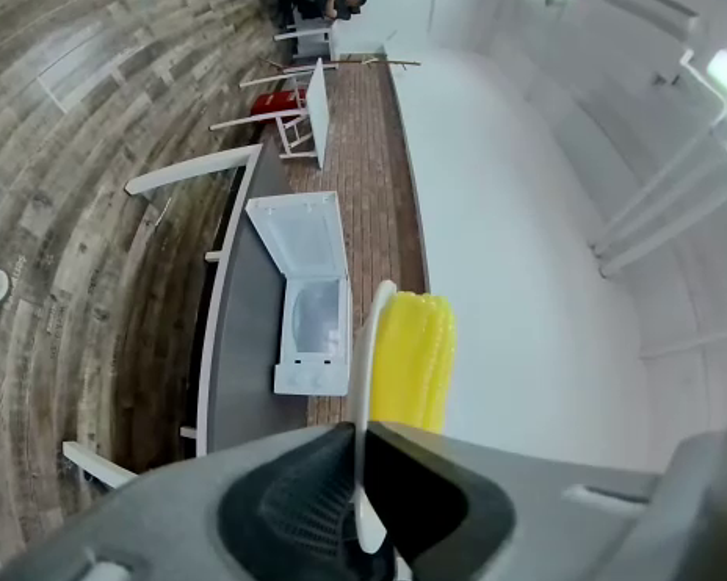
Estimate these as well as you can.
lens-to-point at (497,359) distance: 111.1 cm
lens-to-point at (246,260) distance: 61.2 cm
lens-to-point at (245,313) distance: 59.3 cm
